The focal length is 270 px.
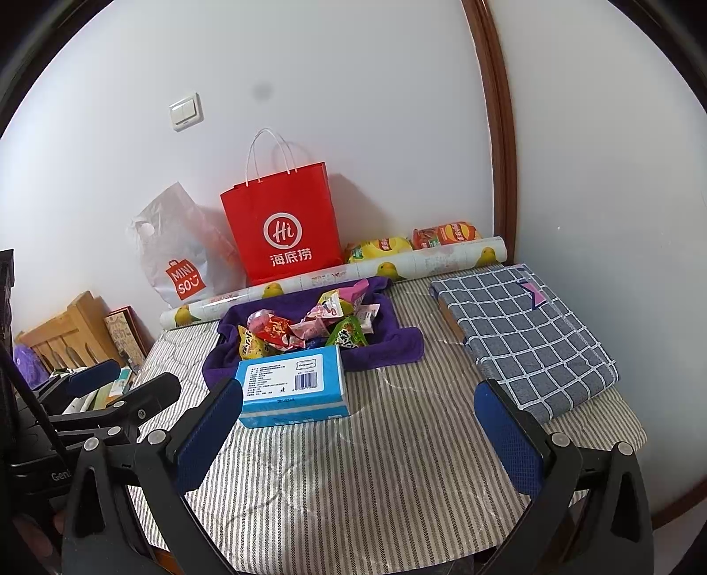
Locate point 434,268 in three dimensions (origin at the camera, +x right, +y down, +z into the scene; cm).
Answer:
(16.7, -7.3, 58.5)

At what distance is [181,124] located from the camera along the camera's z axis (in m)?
0.481

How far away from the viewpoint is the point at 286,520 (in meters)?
0.228

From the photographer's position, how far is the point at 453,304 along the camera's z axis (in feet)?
1.469

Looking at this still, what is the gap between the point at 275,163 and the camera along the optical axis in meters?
0.591

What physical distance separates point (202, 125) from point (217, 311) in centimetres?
47.9

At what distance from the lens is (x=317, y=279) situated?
0.570 meters

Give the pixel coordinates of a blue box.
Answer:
(294,385)

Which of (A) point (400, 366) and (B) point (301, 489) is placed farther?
(A) point (400, 366)

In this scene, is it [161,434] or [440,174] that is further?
[440,174]

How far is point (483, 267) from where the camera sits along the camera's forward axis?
23.78 inches

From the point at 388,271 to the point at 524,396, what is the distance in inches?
14.62

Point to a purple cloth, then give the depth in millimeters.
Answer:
(389,347), 401 millimeters

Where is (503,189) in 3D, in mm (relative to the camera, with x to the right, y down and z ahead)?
(403, -314, 641)

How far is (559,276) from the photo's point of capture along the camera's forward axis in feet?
1.764

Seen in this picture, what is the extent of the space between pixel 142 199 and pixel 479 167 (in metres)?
0.969

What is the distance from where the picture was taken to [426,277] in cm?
60.7

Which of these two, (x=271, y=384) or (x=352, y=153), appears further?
(x=352, y=153)

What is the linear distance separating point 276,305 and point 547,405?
0.527 meters
